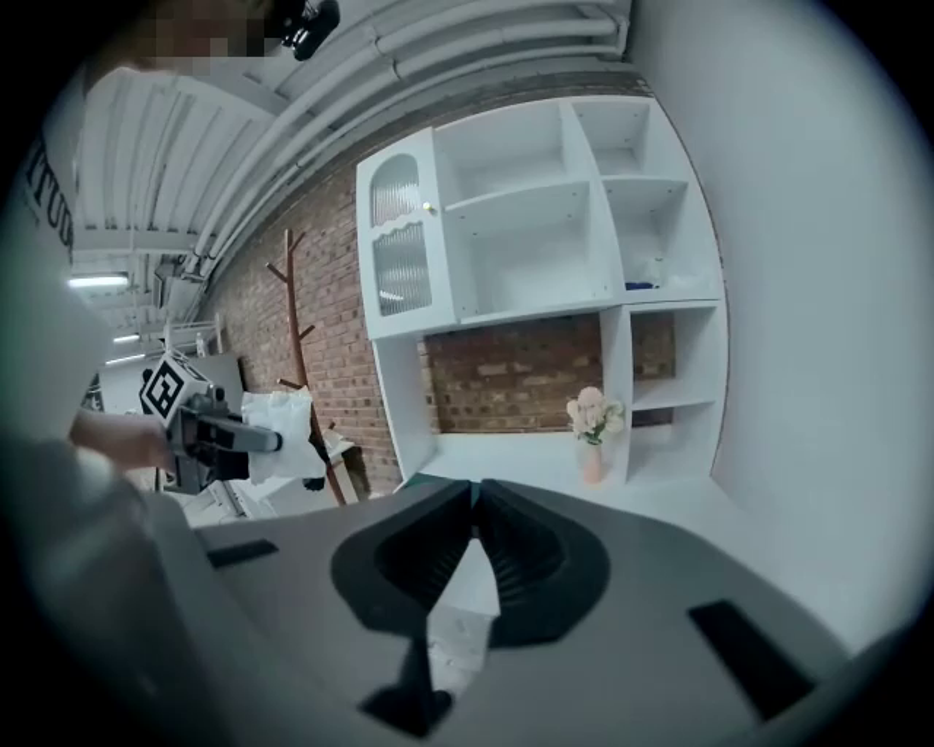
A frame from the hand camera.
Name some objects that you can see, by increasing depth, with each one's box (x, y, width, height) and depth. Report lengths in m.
flower vase: [578, 441, 25, 43]; 0.578 m
wooden coat rack: [266, 229, 80, 276]; 0.608 m

